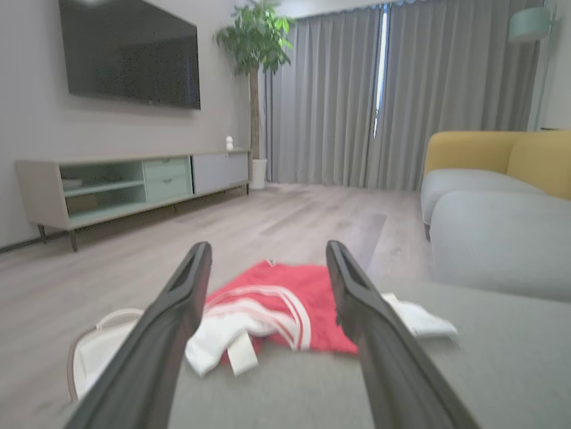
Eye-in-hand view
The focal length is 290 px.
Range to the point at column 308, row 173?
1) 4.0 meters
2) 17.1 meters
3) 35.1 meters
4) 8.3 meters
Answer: 1
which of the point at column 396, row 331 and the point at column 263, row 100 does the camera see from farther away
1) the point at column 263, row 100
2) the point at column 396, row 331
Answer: 1
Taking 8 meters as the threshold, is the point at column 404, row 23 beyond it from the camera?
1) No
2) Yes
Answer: 1
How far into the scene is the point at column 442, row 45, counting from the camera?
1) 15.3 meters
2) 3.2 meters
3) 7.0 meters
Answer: 2
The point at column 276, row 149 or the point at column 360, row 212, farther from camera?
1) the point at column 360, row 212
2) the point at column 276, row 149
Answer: 2
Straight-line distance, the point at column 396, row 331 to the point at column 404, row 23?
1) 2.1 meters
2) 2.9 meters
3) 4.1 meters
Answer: 3
